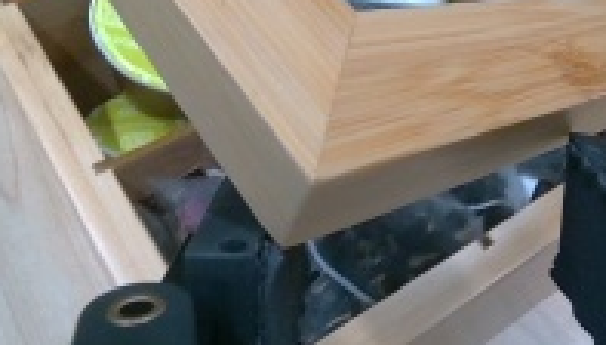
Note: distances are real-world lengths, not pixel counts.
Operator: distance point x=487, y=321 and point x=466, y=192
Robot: 4.0 centimetres
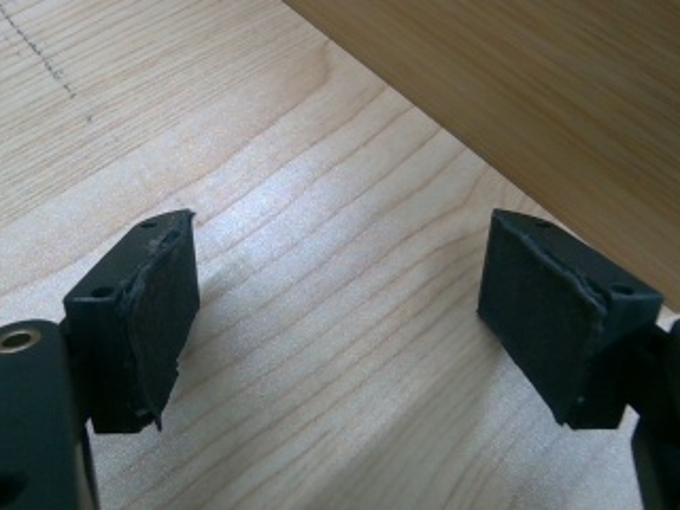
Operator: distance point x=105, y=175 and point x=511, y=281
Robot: 9.9 centimetres
